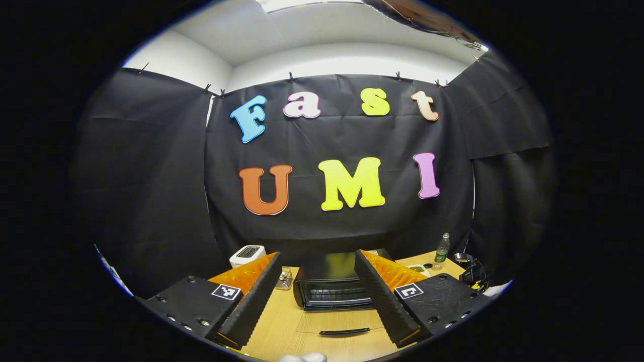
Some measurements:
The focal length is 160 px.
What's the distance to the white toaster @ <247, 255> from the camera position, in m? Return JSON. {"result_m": 0.554}
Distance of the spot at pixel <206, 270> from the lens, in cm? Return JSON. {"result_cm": 61.7}
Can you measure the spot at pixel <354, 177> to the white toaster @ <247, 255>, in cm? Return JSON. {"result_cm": 63.1}
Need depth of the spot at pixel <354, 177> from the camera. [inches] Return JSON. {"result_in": 30.0}
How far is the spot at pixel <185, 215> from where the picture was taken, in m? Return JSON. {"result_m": 0.585}
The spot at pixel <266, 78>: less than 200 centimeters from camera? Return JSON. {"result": true}
